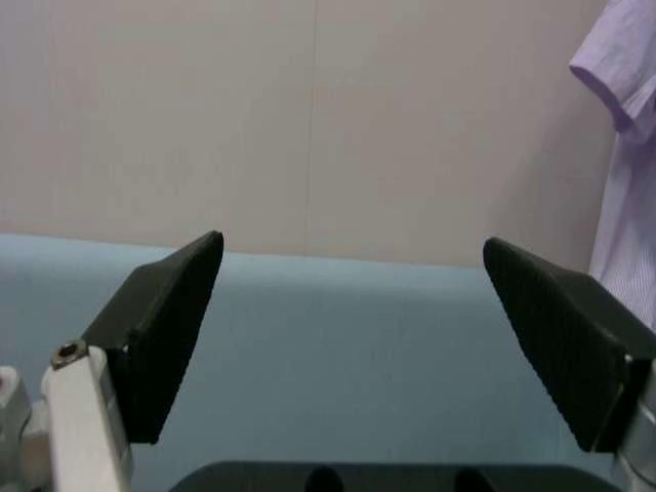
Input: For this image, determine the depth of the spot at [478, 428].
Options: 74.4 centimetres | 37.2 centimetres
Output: 74.4 centimetres
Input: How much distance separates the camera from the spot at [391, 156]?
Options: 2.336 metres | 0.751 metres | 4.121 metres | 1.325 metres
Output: 0.751 metres
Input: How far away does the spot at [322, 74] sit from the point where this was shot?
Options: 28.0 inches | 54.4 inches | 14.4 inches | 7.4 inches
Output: 28.0 inches
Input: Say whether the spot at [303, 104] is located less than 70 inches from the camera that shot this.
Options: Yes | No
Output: Yes
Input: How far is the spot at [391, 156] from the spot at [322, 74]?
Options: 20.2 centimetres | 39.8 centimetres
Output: 20.2 centimetres
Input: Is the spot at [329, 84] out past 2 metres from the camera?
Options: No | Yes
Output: No
